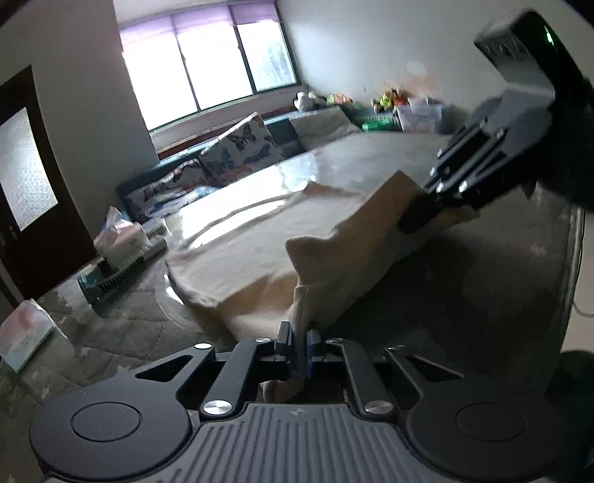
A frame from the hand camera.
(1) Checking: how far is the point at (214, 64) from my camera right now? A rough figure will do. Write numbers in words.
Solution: Two hundred forty-five centimetres
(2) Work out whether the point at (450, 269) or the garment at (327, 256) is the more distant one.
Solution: The point at (450, 269)
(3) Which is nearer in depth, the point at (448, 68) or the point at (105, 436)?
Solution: The point at (105, 436)
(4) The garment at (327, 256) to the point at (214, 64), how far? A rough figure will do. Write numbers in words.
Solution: Three hundred thirty-four centimetres
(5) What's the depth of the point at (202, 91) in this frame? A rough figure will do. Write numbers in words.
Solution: Two hundred fifty-one centimetres
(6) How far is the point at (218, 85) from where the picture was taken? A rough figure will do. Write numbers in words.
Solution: Two hundred fifty-eight centimetres
